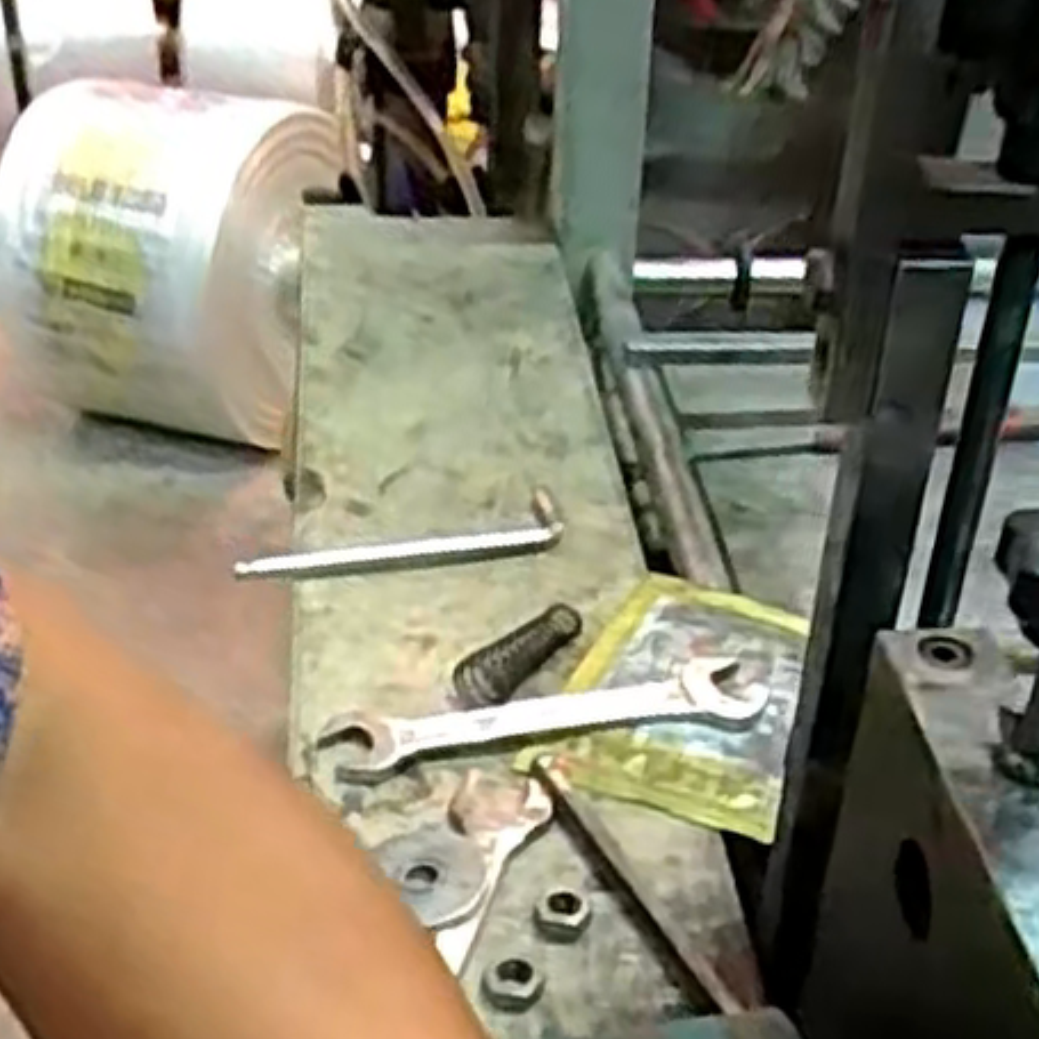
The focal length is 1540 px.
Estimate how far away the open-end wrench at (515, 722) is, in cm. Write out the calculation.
Edge pixels: (313, 747), (767, 685)
Actual size across the line of sight ~ 18.3 cm
Size in the image = sqrt((767 - 313)**2 + (747 - 685)**2) = 458 px
Distance from the camera = focal length * actual size / size in the image = 1540 * 18.3 / 458 = 61.5 cm
